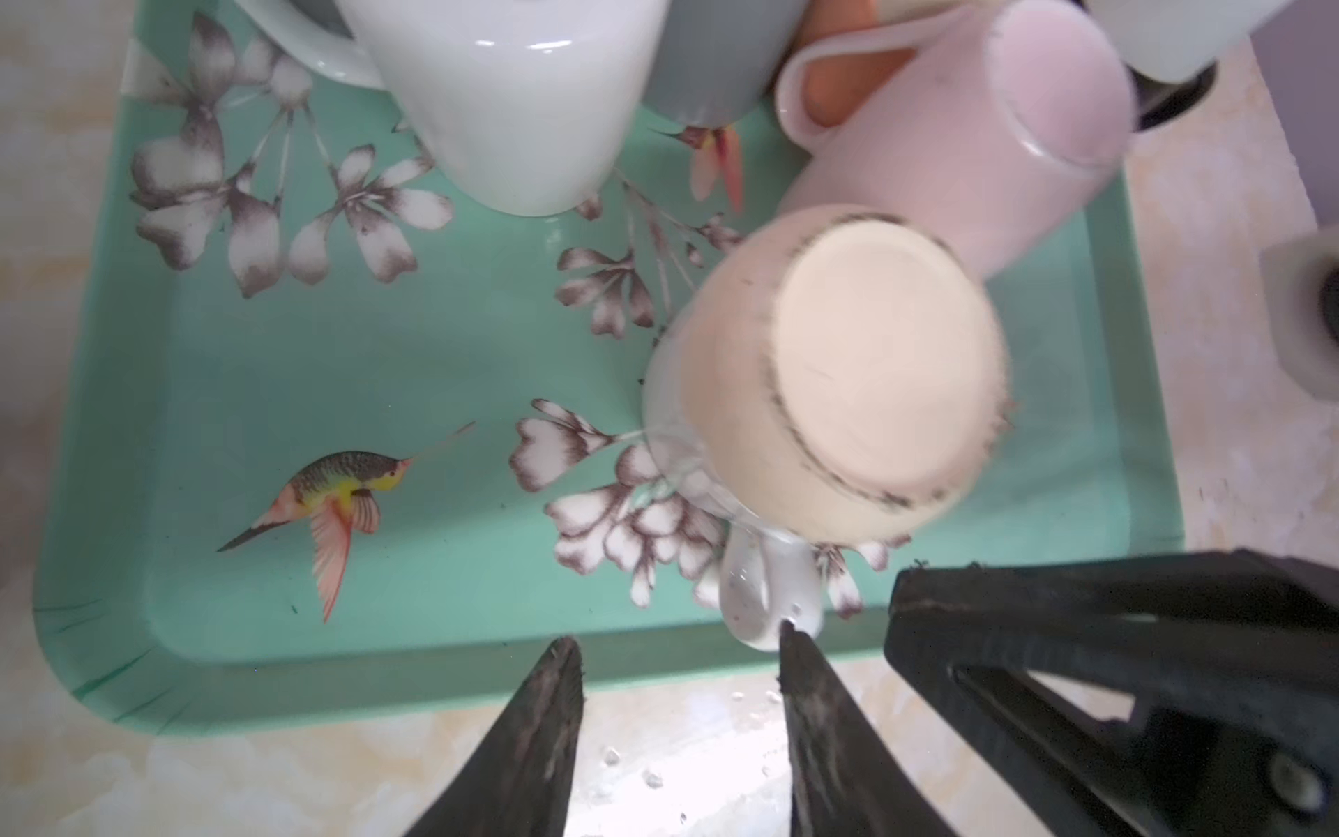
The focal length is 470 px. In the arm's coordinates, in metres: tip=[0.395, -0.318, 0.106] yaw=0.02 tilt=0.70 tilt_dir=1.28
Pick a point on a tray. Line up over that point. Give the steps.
Tray: pixel (244, 367)
Where the gripper would land: (618, 587)
Gap right in the image ≈ -0.130 m
Gap up in the image ≈ 0.073 m
Image right, in the arm's axes = (cos(yaw), sin(yaw)) = (cos(0.02), sin(0.02)) = (1.000, 0.020)
Image up, in the arm's axes = (-sin(yaw), cos(yaw)) = (-0.020, 1.000)
Move = gap right · image right + gap up · image up = -0.130 · (1.000, 0.020) + 0.073 · (-0.020, 1.000) = (-0.131, 0.070) m
Target = tip + move = (0.395, -0.318) + (-0.131, 0.070) = (0.264, -0.248) m
Distance to move = √((-0.131)² + 0.070²) = 0.149 m
Lined up already (within 0.02 m)? 0.149 ≥ 0.02, so no
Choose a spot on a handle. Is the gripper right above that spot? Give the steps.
Handle: pixel (314, 44)
Where the gripper would land: (618, 587)
Gap right in the image ≈ -0.118 m
Gap up in the image ≈ 0.185 m
Image right, in the arm's axes = (cos(yaw), sin(yaw)) = (cos(0.02), sin(0.02)) = (1.000, 0.020)
Image up, in the arm's axes = (-sin(yaw), cos(yaw)) = (-0.020, 1.000)
Move = gap right · image right + gap up · image up = -0.118 · (1.000, 0.020) + 0.185 · (-0.020, 1.000) = (-0.122, 0.183) m
Target = tip + move = (0.395, -0.318) + (-0.122, 0.183) = (0.273, -0.135) m
Distance to move = √((-0.122)² + 0.183²) = 0.220 m
Lined up (within 0.02 m)? 0.220 ≥ 0.02, so no
